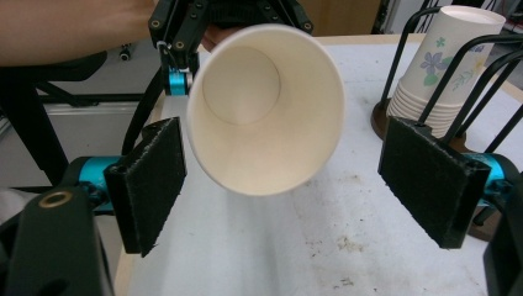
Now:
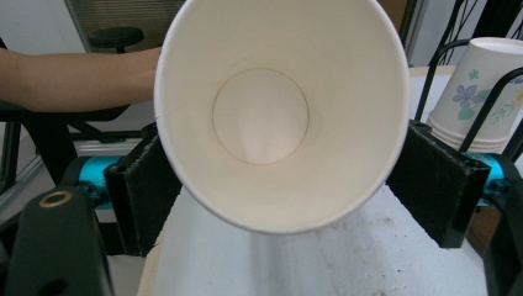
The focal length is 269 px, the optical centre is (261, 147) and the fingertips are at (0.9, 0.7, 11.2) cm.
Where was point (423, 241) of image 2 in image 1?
[385, 195]
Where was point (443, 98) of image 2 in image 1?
[412, 64]
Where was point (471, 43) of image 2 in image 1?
[441, 11]
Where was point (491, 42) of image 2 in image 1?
[459, 10]
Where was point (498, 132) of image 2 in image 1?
[457, 98]
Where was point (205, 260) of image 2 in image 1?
[186, 214]
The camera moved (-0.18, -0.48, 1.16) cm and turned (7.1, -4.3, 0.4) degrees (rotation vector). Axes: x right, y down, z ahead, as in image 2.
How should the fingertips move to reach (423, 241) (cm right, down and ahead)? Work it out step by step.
In image 1: (385, 195)
Lens distortion: small
Corrected for the turn = (385, 195) rotated by (-7.1, 4.3, -0.4) degrees = (415, 232)
Shift in y = 232 - 241 = -9 px, too small to triangulate
Depth ~ 23.2 cm
Right of the camera ~ 14.2 cm
Down from the camera ~ 8.1 cm
From the fingertips = (right, down, depth) - fingertips = (14.2, 8.1, 23.2) - (0.9, 0.7, 11.2) = (13.3, 7.4, 12.0) cm
Between the fingers? no
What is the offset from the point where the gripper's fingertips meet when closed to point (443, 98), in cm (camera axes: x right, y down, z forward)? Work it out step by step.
In image 1: (412, 64)
Lens distortion: small
Corrected for the turn = (412, 64) rotated by (-7.1, 4.3, -0.4) degrees = (434, 95)
Shift in x = 434 - 443 = -9 px, too small to triangulate
Depth ~ 26.8 cm
Right of the camera ~ 18.3 cm
Down from the camera ~ -5.0 cm
From the fingertips = (right, down, depth) - fingertips = (18.3, -5.0, 26.8) - (0.9, 0.7, 11.2) = (17.4, -5.7, 15.6) cm
Between the fingers? no
